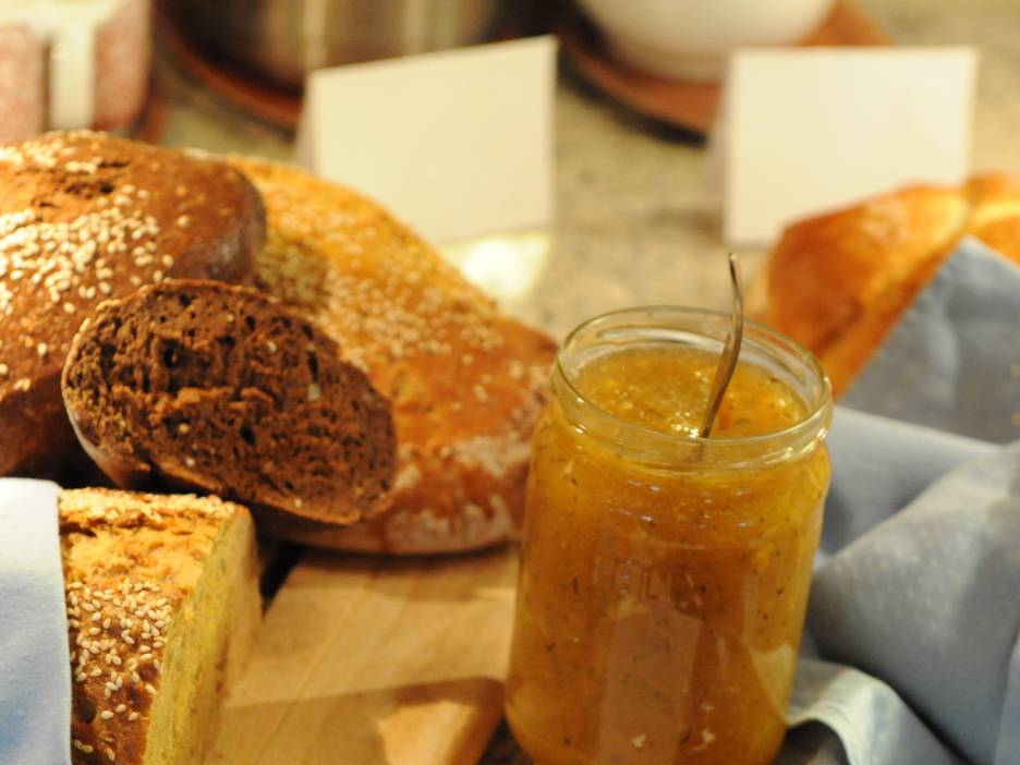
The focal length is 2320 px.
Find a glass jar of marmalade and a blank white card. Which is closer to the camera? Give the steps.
Glass jar of marmalade: at (665, 558), depth ≈ 65.6 cm
Blank white card: at (440, 134), depth ≈ 100.1 cm
Compare the depths: 65.6 < 100.1
Closer: glass jar of marmalade
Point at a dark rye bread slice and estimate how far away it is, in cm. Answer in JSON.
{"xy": [228, 407], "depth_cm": 71.9}
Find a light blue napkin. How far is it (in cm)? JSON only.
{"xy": [994, 687], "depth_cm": 71.1}
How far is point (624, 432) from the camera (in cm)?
64.6
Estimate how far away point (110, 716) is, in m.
0.659
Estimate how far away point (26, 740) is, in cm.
64.3
